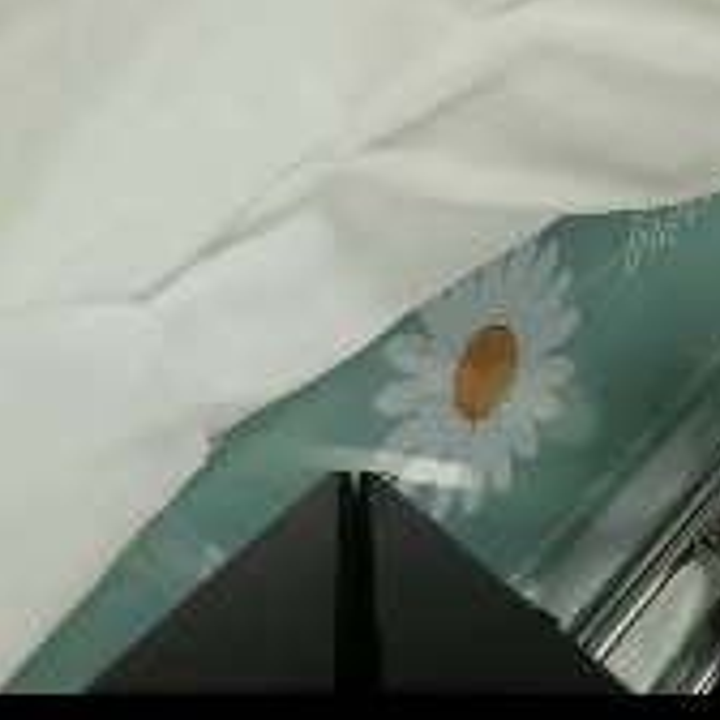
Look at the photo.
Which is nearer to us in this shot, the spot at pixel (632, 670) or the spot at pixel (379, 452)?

the spot at pixel (379, 452)

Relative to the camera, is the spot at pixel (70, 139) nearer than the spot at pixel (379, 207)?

yes

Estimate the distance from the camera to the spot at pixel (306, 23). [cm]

approximately 29.8 centimetres

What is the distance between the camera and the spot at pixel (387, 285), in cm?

approximately 34.9 centimetres

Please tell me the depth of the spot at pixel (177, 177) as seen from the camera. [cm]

approximately 28.1 centimetres

